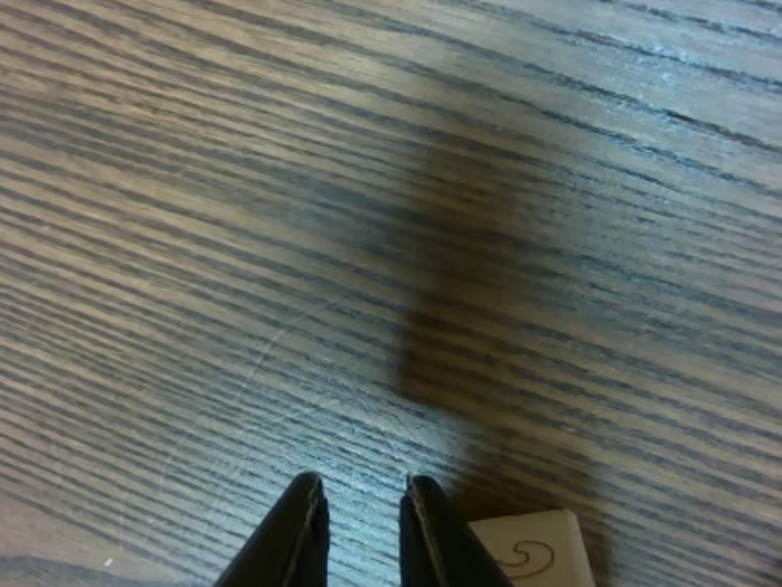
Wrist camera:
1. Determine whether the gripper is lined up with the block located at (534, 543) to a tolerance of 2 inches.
yep
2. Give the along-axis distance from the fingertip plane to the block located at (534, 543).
0.6 centimetres
